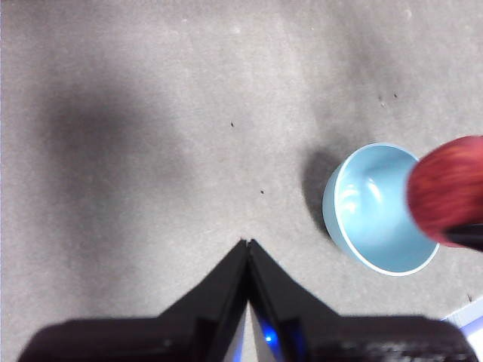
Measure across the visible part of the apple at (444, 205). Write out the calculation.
Real size: about 6.6 cm
Edge pixels: (444, 144), (444, 244)
Size in the image = 244 - 144 = 100 px
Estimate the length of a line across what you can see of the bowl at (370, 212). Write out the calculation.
Real size: about 11.4 cm
Edge pixels: (360, 149), (392, 275)
Size in the image = sqrt((392 - 360)^2 + (275 - 149)^2) = 130 px
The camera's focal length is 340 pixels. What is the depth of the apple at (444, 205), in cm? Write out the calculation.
Depth = focal length * real size / size in the image = 340 * 6.6 / 100 = 22.4 cm
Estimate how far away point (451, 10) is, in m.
0.489
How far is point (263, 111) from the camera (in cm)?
35.4
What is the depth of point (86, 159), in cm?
28.8
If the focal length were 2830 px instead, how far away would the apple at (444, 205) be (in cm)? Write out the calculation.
Depth = focal length * real size / size in the image = 2830 * 6.6 / 100 = 186.8 cm
